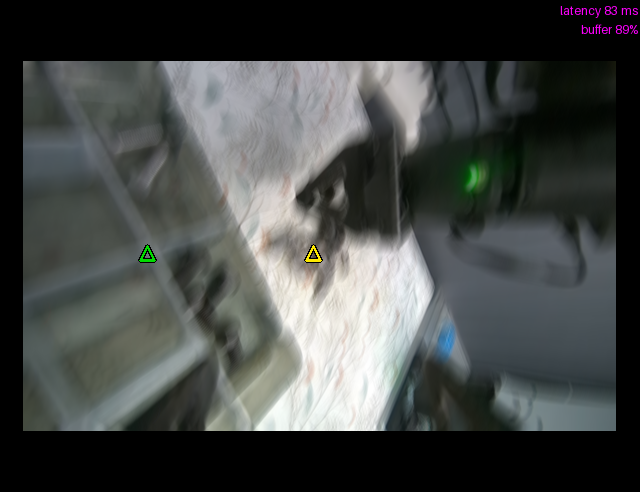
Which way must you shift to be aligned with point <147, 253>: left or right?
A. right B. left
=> B
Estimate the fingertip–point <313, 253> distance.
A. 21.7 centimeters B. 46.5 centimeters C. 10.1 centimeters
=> A
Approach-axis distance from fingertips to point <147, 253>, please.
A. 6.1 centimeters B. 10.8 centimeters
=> A
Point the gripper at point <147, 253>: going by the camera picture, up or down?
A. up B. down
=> A
